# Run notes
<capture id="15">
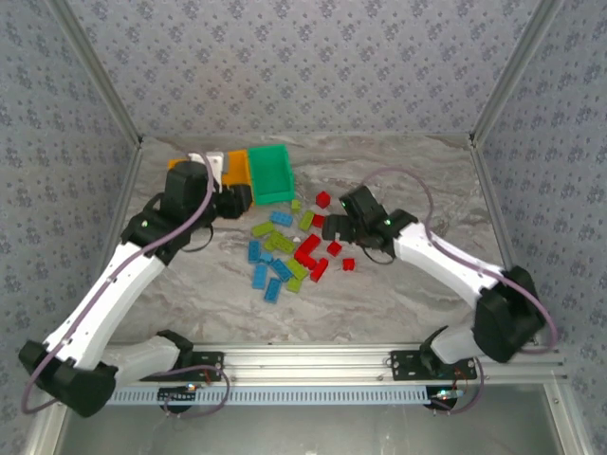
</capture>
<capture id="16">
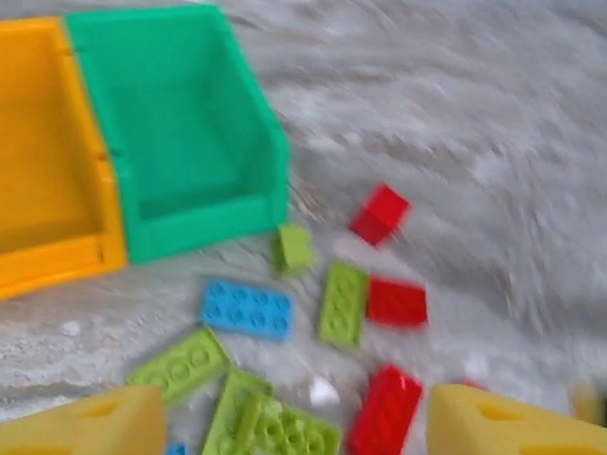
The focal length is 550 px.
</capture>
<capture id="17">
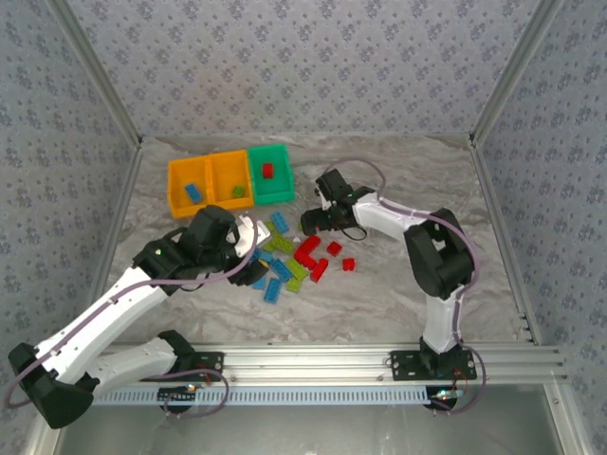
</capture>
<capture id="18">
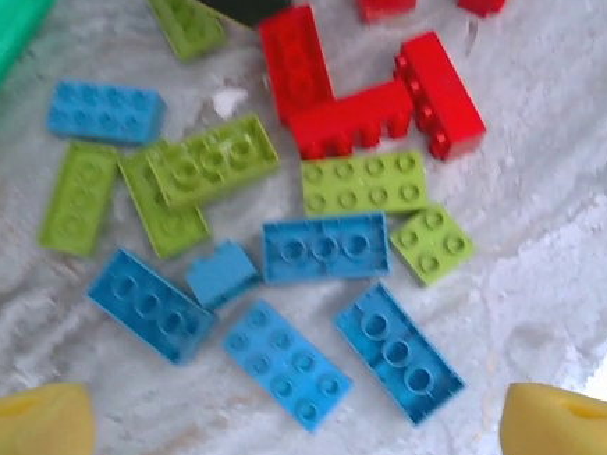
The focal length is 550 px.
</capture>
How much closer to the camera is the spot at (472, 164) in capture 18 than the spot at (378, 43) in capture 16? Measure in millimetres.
280
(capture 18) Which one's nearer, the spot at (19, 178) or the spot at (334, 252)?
spot at (334, 252)
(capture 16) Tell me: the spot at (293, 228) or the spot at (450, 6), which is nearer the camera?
spot at (293, 228)
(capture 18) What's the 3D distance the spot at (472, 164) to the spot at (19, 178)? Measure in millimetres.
269
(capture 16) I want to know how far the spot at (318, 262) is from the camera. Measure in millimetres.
442
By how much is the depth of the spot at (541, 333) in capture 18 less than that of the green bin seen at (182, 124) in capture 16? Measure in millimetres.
175
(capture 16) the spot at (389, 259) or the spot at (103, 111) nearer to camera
spot at (103, 111)
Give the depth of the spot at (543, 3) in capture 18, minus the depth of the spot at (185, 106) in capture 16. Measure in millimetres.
-146
